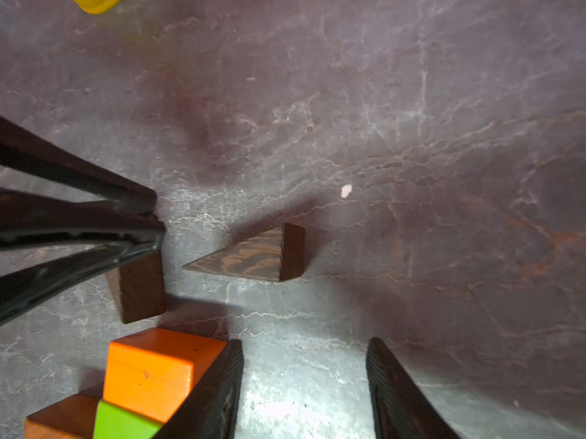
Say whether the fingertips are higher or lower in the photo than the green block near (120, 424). higher
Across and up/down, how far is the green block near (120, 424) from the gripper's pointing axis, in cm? 9.7 cm left, 6.3 cm down
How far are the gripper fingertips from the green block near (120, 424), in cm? ~11.6 cm
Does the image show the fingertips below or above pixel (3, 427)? above
